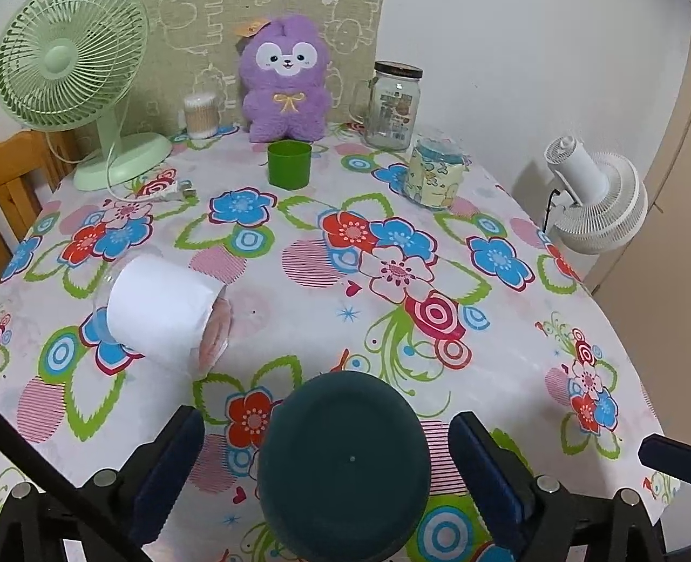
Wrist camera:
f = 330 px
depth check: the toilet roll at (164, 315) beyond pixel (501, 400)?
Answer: no
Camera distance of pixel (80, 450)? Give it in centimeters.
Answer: 14.8
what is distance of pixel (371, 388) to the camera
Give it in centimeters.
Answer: 10.0
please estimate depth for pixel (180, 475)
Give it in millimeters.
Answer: 78
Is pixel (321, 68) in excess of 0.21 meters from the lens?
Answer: yes
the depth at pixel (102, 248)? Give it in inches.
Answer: 11.3
